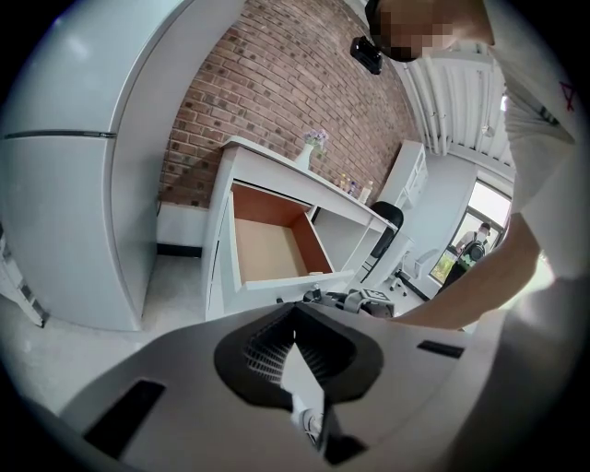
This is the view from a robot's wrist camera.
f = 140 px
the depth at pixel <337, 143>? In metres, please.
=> 1.027 m or so.
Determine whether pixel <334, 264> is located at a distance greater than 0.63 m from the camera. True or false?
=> true
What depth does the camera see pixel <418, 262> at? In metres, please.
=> Maybe 1.639 m.
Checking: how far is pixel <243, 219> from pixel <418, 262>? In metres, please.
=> The distance is about 2.334 m.
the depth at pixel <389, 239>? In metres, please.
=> Somewhere near 1.431 m.
